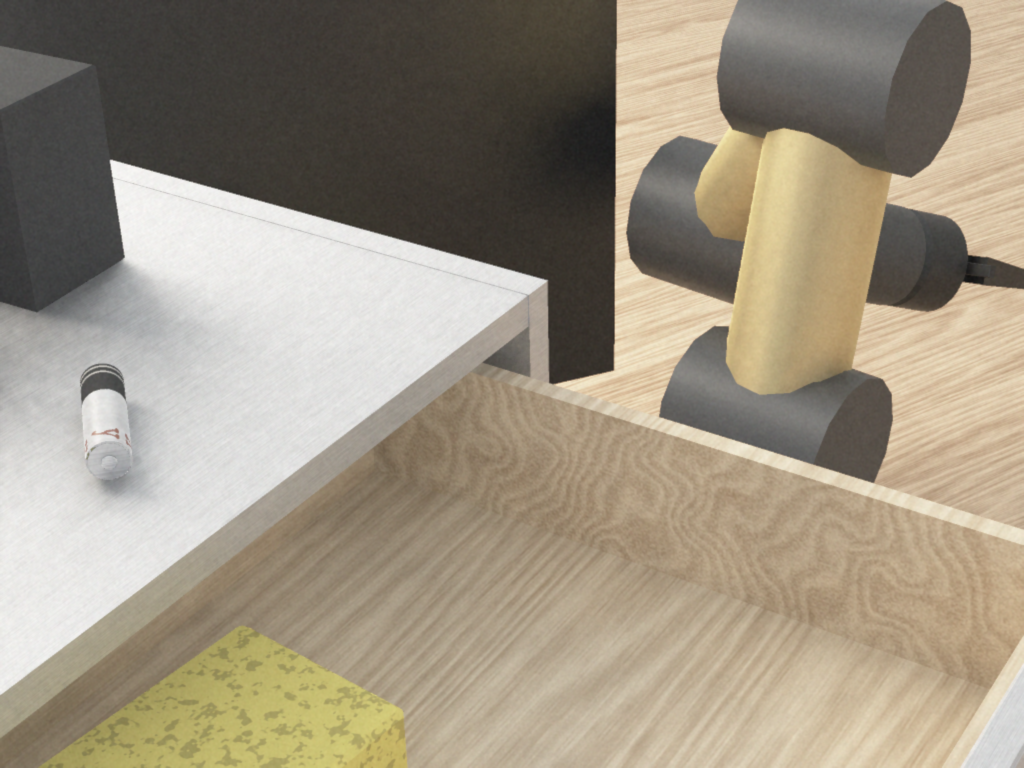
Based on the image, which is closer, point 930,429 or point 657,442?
point 657,442

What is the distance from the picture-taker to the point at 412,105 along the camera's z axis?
118.4cm

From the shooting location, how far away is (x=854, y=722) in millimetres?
578

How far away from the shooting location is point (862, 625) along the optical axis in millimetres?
608

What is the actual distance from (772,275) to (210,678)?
1.854 ft

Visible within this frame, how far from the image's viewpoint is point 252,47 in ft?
3.684

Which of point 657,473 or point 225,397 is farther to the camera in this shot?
point 657,473

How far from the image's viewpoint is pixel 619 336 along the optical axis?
158.9 centimetres

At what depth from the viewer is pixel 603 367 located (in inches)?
53.15

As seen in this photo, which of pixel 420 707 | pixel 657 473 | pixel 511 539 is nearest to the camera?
pixel 420 707

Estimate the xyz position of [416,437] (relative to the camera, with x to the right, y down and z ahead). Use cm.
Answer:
(-3.7, 2.1, 69.0)

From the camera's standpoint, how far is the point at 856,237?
1019 millimetres

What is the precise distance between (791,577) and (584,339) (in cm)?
72.3

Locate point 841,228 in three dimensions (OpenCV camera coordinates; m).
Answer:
(0.189, -0.089, 1.013)

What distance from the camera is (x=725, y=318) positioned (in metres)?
1.612

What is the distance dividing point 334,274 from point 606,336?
686 mm

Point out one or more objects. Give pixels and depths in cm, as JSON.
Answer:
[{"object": "battery", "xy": [105, 422], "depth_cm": 55.1}]

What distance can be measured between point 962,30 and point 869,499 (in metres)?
0.498
